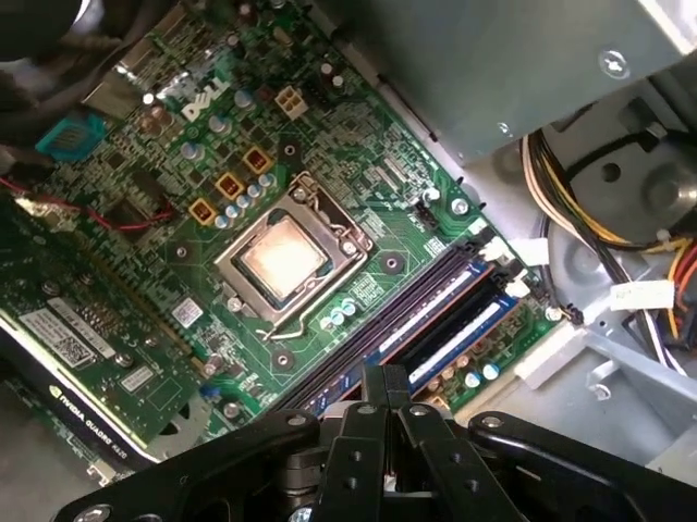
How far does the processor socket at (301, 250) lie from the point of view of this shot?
Estimated at 21.1 centimetres.
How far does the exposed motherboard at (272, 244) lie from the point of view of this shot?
Estimated at 21.1 centimetres.
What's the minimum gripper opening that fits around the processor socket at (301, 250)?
About 6.8 centimetres across.
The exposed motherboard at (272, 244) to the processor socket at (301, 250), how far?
Roughly 1.4 centimetres.
